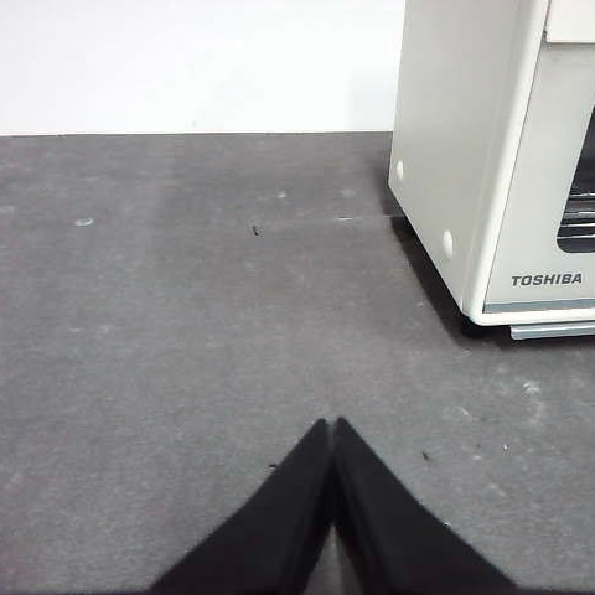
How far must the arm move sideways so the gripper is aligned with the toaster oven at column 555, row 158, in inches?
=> Should be 4.2 inches right.
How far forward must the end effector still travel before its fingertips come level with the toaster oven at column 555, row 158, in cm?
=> Around 17.2 centimeters forward.
